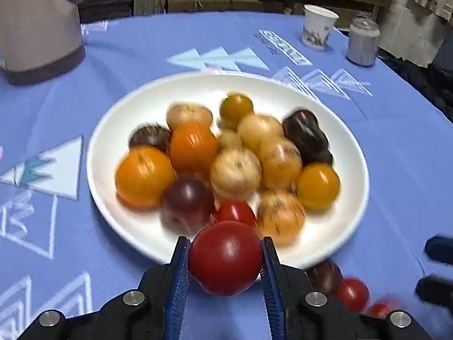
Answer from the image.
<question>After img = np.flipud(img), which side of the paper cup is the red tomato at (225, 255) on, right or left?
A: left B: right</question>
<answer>A</answer>
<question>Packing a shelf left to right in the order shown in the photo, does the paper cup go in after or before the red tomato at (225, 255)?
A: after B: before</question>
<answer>A</answer>
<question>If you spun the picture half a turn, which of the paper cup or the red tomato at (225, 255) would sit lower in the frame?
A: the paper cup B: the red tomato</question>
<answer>A</answer>
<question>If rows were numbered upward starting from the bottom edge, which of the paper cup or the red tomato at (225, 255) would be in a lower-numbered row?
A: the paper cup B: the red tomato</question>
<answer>B</answer>
